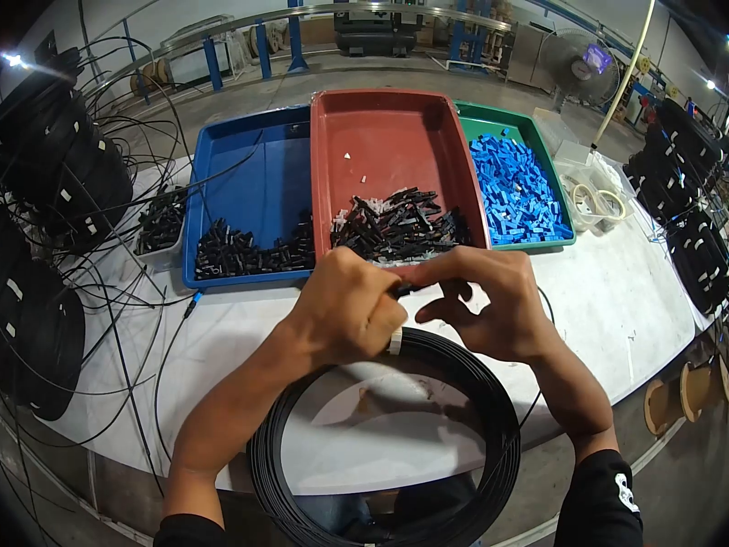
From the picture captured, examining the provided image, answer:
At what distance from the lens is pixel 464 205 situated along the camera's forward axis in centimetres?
44.6

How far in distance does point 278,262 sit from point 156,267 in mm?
262

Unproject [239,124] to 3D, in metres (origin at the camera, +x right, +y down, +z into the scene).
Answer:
(-0.249, -0.293, 0.459)

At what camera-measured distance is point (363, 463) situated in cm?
27.6

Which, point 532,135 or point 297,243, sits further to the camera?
point 532,135

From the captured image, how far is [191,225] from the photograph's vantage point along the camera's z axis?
398 millimetres

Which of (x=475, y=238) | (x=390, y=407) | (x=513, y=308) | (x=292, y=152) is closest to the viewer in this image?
(x=513, y=308)

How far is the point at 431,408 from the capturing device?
0.320m

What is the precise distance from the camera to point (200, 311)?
382 millimetres

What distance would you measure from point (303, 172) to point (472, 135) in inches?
13.82

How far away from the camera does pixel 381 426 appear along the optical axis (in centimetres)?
30.5

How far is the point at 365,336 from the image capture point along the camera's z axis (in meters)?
0.190

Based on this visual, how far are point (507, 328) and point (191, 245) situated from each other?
17.85 inches

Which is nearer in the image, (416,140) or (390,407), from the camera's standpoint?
(390,407)

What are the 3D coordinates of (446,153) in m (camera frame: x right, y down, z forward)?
(0.152, -0.224, 0.473)

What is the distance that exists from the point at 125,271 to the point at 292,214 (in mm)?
382

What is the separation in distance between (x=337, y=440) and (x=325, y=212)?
32.8 cm

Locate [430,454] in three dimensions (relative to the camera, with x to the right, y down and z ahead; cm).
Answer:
(7.9, 22.0, 28.2)

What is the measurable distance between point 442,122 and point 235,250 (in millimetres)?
442

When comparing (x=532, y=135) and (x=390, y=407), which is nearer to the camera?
(x=390, y=407)

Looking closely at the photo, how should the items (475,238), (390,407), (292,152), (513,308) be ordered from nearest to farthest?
1. (513,308)
2. (390,407)
3. (475,238)
4. (292,152)

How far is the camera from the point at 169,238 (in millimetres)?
380

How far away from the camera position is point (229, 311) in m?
0.388
